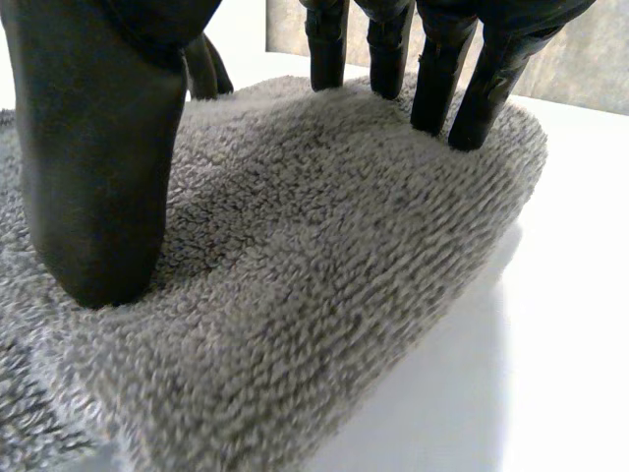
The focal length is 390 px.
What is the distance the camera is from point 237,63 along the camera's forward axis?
2.546ft

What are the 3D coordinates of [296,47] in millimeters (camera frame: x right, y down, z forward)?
(-32, -400, 834)

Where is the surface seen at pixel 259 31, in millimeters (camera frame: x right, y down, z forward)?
(-115, -453, 870)

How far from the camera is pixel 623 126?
0.463m

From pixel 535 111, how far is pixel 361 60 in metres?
0.354

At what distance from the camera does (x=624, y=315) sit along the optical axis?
7.58 inches

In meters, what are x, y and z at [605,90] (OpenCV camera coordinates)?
(0.398, -0.191, 0.517)

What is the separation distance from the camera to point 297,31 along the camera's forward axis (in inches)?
32.25

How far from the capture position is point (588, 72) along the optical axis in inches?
20.58

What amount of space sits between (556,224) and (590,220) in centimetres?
2.5

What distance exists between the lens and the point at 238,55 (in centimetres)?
85.0

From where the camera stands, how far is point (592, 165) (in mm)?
345

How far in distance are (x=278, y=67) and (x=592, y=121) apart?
0.519 m

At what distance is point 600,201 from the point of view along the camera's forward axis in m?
0.281

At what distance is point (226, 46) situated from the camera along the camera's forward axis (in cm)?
87.9
